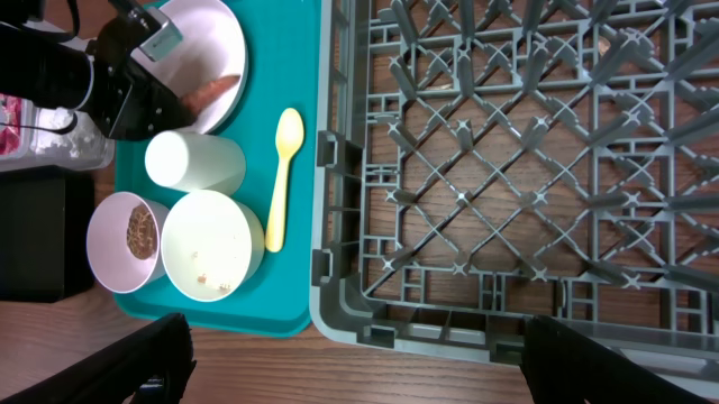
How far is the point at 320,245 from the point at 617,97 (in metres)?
0.273

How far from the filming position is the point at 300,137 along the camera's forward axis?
40.1cm

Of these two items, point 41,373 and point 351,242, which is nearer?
point 351,242

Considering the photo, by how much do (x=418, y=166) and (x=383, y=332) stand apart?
162 mm

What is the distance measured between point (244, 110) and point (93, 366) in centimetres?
40.8

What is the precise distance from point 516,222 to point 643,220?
0.309 ft

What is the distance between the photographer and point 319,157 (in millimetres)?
295

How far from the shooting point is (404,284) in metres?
0.350

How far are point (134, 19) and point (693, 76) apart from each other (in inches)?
19.45

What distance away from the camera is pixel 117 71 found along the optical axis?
35.5 cm

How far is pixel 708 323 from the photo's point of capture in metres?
0.271

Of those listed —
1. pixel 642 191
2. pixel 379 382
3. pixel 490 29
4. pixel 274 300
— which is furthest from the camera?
pixel 274 300

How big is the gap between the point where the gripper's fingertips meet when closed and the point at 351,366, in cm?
32.0

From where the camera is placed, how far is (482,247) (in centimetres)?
33.9

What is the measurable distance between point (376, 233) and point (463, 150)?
117 millimetres

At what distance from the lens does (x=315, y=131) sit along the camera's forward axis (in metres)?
0.404

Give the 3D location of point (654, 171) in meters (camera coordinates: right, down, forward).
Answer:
(0.243, -0.024, 0.294)

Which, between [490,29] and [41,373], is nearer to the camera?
[490,29]

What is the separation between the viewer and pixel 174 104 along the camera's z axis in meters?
0.410

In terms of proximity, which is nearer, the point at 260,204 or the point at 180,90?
the point at 260,204

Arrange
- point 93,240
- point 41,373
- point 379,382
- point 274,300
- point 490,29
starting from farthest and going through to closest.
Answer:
point 41,373 > point 93,240 > point 274,300 > point 379,382 > point 490,29

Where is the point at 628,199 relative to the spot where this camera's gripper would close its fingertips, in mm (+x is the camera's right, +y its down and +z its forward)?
(171, -36, 131)

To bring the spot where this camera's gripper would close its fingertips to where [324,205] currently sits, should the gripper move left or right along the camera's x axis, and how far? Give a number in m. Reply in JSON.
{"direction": "left", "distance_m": 0.025}

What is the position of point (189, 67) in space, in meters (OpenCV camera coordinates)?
(-0.214, -0.170, 0.465)

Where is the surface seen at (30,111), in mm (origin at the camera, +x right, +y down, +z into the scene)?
(-446, -122, 495)

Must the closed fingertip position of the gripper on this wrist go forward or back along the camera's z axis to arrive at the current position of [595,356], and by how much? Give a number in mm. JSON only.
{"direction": "back", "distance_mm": 25}

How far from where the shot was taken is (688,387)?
0.209 meters
